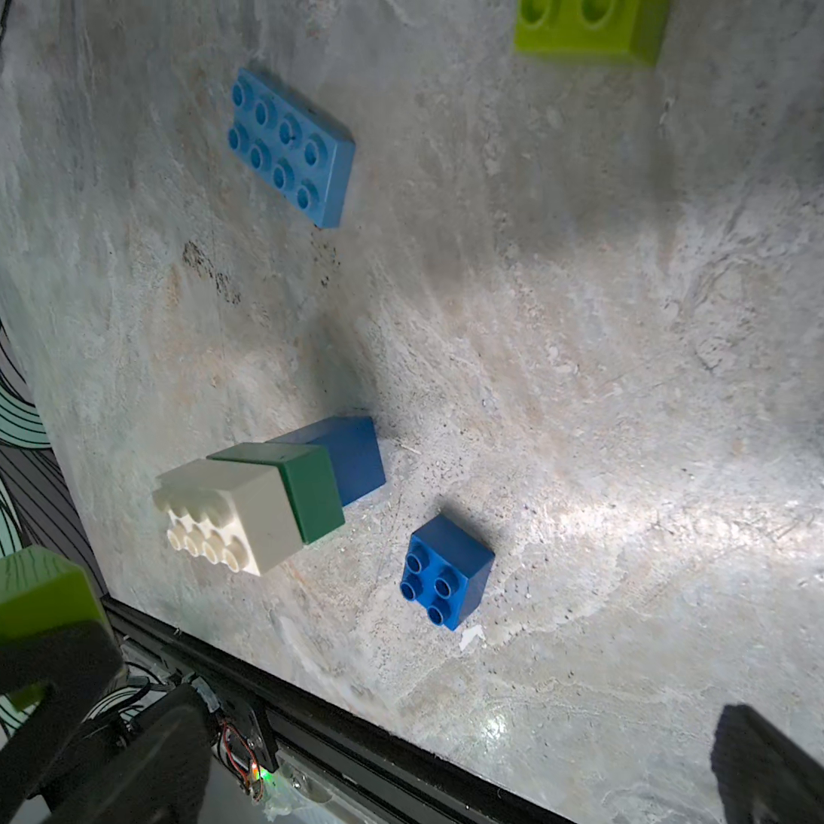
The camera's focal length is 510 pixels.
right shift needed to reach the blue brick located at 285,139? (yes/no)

no

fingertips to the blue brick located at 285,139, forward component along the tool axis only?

167 mm

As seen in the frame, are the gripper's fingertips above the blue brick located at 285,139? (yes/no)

no

